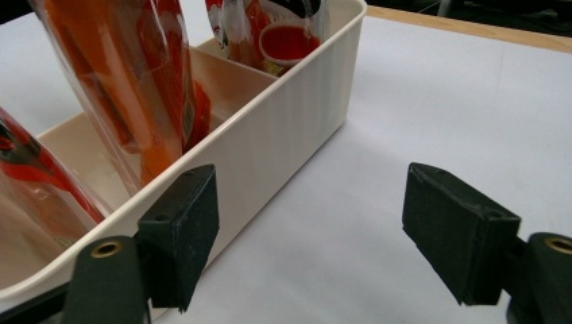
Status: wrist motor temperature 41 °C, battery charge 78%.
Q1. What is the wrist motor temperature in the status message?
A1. 41 °C

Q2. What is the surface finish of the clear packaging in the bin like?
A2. Shiny and see-through

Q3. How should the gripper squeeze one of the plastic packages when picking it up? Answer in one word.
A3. Gently

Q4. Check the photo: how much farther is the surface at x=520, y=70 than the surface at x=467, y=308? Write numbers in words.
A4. One hundred twenty-two millimetres

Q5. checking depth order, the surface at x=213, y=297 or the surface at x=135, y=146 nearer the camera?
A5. The surface at x=135, y=146

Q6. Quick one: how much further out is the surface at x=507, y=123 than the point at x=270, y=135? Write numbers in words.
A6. Seventy-eight millimetres

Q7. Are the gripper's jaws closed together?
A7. No, they're apart

